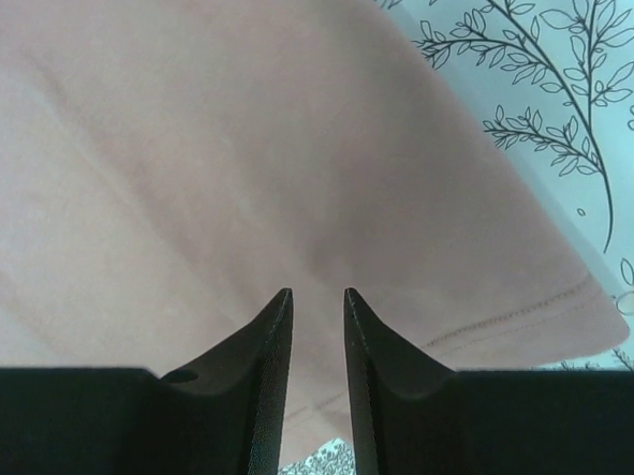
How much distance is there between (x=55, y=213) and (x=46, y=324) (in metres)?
0.08

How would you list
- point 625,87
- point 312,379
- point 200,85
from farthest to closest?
point 312,379
point 200,85
point 625,87

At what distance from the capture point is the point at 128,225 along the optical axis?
0.18 meters

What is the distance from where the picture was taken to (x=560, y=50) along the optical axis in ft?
0.39

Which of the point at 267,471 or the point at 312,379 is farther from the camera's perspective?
the point at 312,379

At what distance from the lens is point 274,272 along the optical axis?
17.7 centimetres

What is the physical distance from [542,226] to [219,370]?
0.12 m

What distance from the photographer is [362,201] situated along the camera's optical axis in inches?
6.01

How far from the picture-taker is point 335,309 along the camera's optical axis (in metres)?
0.18

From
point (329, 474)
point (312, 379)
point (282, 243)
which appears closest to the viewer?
point (282, 243)

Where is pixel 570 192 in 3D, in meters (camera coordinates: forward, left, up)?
(0.135, -0.082, 0.015)

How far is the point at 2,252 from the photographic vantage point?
21.1cm

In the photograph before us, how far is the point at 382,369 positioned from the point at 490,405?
47 mm

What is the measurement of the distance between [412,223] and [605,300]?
0.240ft

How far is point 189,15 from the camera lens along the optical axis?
0.448 ft

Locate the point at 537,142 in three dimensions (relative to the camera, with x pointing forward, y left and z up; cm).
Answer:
(13.0, -6.9, 3.0)

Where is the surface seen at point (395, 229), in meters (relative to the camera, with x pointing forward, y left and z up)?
(0.155, -0.029, 0.003)

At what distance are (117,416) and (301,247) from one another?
136mm

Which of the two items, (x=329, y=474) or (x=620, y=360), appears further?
(x=329, y=474)

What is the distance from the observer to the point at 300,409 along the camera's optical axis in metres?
0.22

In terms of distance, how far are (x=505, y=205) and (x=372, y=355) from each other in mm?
84

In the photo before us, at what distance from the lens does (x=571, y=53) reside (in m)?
0.12

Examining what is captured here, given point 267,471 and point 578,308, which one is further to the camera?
point 578,308
